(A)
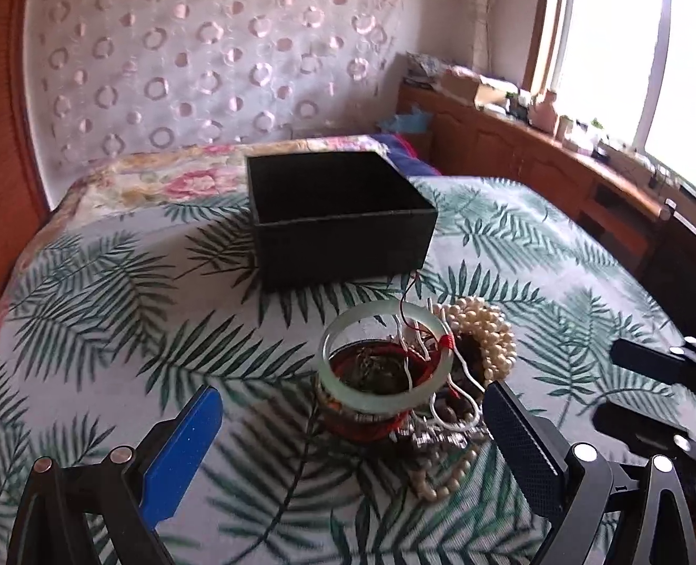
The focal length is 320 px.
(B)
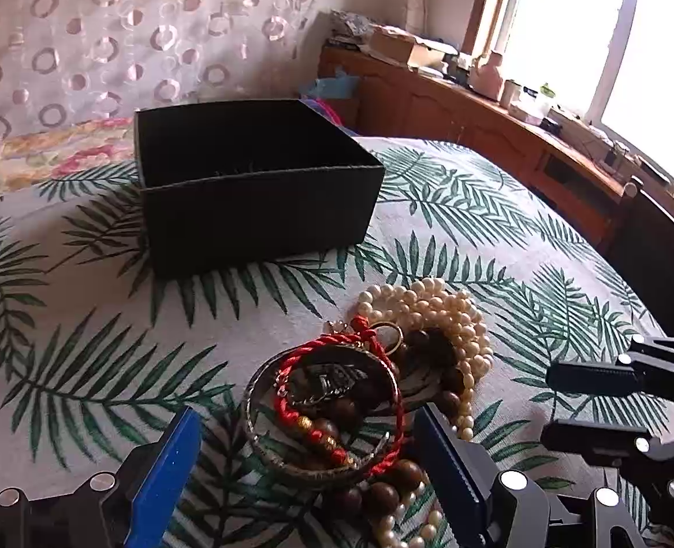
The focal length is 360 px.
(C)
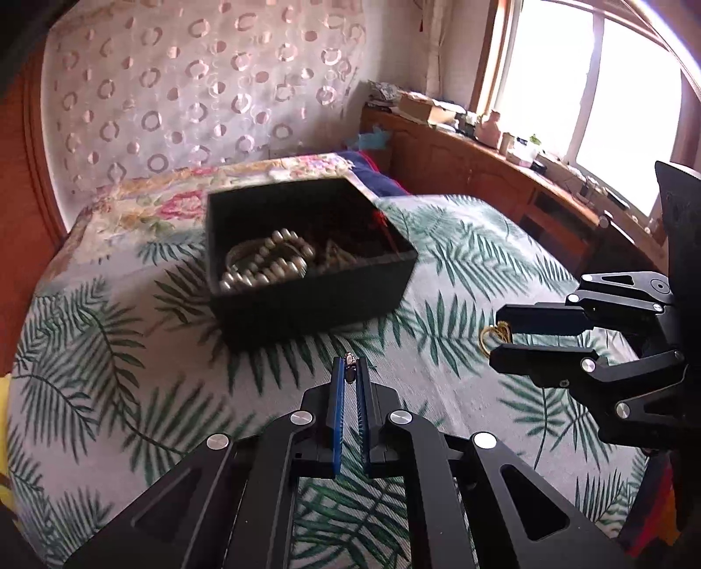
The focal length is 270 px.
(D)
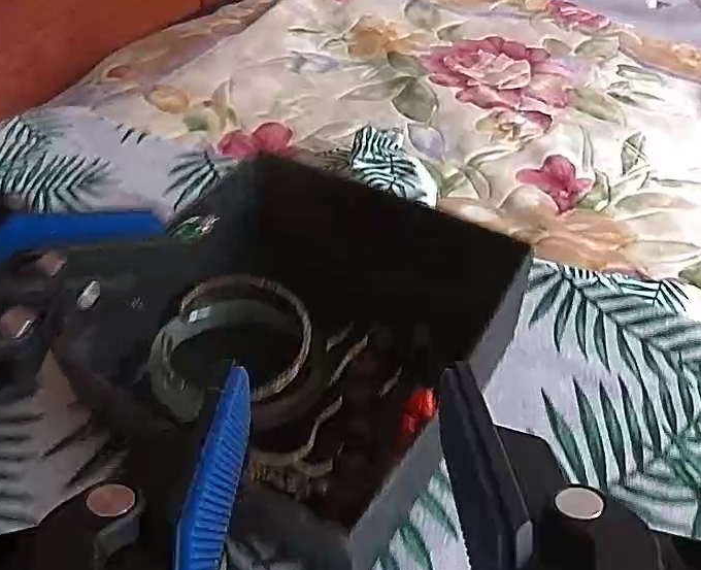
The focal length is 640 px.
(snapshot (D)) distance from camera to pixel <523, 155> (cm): 82.9
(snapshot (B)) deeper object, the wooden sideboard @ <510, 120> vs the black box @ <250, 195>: wooden sideboard
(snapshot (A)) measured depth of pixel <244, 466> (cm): 13.4
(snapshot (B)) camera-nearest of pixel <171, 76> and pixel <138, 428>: pixel <138, 428>
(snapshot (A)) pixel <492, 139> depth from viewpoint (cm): 141.7
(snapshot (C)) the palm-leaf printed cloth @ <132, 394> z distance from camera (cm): 12.4
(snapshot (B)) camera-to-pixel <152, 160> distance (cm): 22.5
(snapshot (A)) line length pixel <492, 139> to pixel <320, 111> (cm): 109.8
